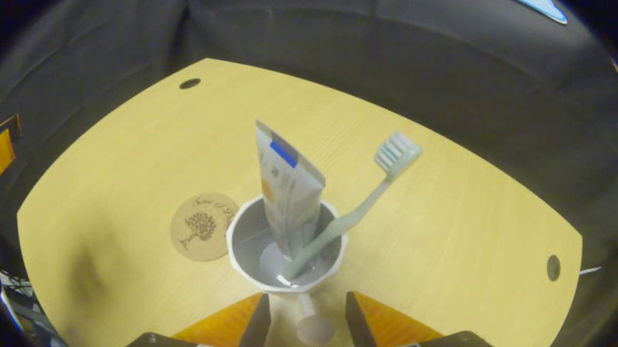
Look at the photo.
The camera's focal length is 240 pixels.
Question: Pick the nearer of the coaster @ 200,227 and the spot at 263,36.
Answer: The coaster @ 200,227 is nearer the lens.

Question: Could you figure out which of the spot at 431,312 and the desktop @ 459,242 is farther away?
Answer: The desktop @ 459,242 is the more distant one.

Question: what depth is the spot at 349,56 at
Answer: The spot at 349,56 sits about 44.3 centimeters away.

Question: Could you work out the distance between the spot at 407,194 and the spot at 349,56?
Answer: About 35.9 centimeters, straight-line.

